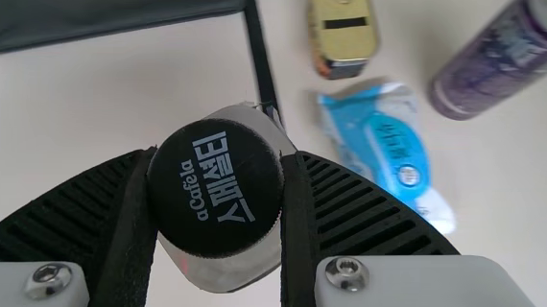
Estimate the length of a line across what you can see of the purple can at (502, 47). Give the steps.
True size ~ 5.4 cm
Opposite edges: (483, 28), (535, 81)
Size in pixels = sqrt((535 - 483)**2 + (81 - 28)**2) = 74 px
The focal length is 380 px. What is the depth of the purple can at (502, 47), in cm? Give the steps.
Distance = focal length * true size / size in pixels = 380 * 5.4 / 74 = 27.7 cm
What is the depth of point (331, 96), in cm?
38.3
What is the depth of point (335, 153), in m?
0.367
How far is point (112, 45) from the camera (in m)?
0.411
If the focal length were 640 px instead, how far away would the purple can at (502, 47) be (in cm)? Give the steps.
Distance = focal length * true size / size in pixels = 640 * 5.4 / 74 = 46.7 cm
